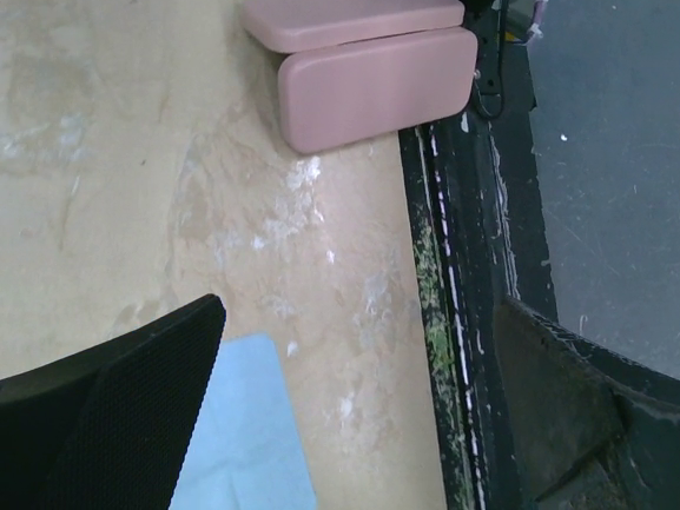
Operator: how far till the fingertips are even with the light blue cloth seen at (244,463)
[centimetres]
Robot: 0.7 cm.
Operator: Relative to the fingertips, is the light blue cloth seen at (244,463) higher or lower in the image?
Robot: Lower.
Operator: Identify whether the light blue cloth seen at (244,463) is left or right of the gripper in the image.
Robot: Left.
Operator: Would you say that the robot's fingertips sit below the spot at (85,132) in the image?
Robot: Yes.
